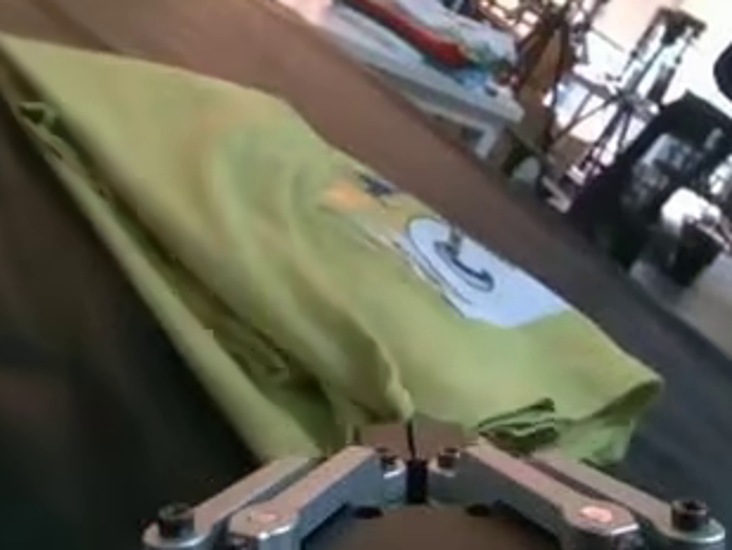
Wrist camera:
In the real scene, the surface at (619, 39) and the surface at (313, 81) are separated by 6351 millimetres, point to point.
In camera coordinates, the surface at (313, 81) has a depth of 692 millimetres.
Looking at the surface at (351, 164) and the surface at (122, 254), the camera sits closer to the surface at (122, 254).
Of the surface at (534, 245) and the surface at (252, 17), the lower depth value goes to the surface at (534, 245).
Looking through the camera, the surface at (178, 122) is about 333 millimetres away.
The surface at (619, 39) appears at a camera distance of 6394 millimetres.
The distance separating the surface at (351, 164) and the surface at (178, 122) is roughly 89 millimetres.
